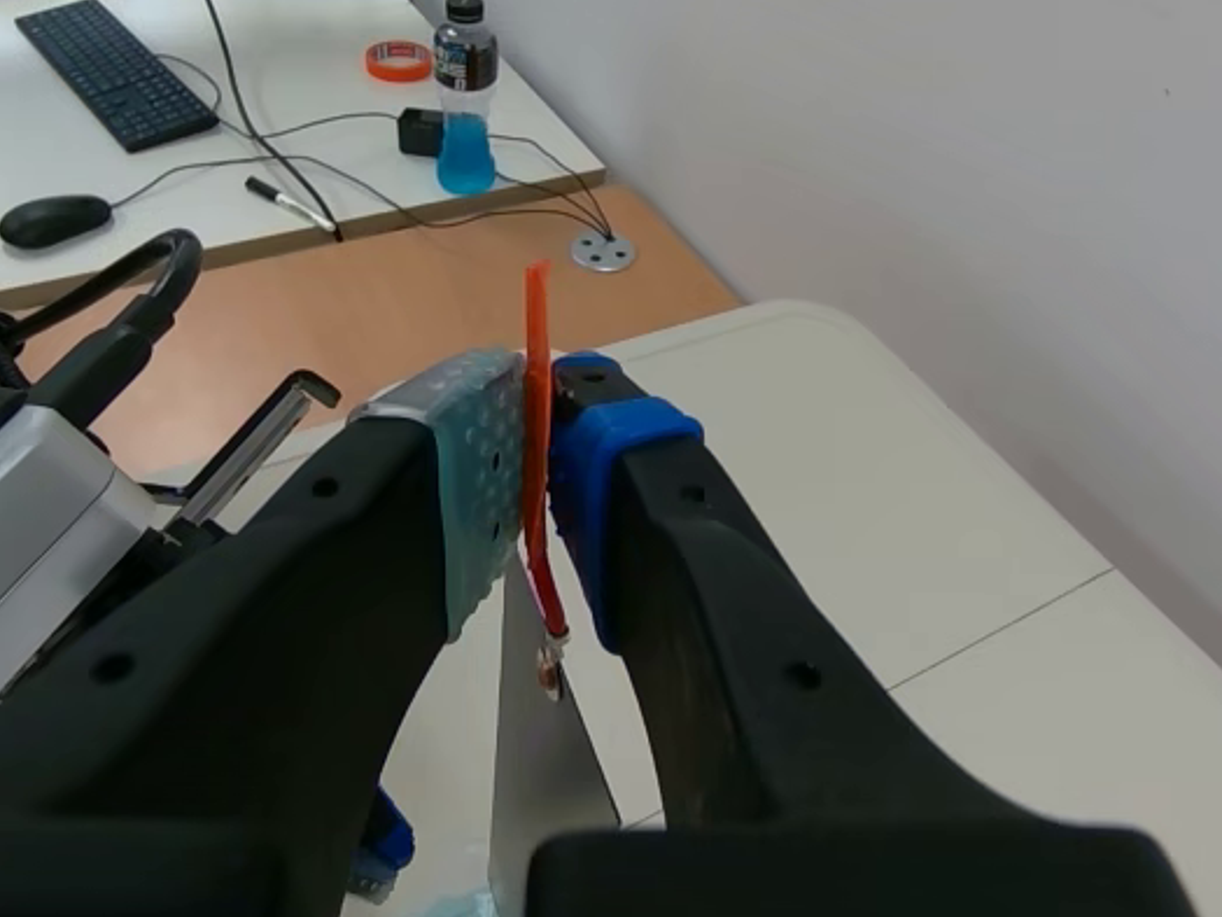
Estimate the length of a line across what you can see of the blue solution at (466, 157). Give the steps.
Actual span ≈ 9.0 cm
Opposite edges: (466, 115), (466, 194)
Span in the image = 194 − 115 = 79 px
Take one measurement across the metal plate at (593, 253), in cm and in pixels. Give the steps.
Actual span ≈ 7.0 cm
Opposite edges: (571, 246), (633, 259)
Span in the image = √((633 − 571)² + (259 − 246)²) = 63 px
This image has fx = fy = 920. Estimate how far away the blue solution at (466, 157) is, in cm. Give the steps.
Distance from the camera = focal length × actual span ÷ span in the image = 920 × 9.0 ÷ 79 = 104.8 cm
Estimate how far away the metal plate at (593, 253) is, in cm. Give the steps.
Distance from the camera = focal length × actual span ÷ span in the image = 920 × 7.0 ÷ 63 = 102.2 cm
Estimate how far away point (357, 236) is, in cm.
100.1
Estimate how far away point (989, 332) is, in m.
0.712
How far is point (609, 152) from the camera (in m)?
1.151
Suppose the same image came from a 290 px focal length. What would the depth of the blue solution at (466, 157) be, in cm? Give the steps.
Distance from the camera = focal length × actual span ÷ span in the image = 290 × 9.0 ÷ 79 = 33.0 cm
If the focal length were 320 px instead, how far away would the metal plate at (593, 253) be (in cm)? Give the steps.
Distance from the camera = focal length × actual span ÷ span in the image = 320 × 7.0 ÷ 63 = 35.6 cm
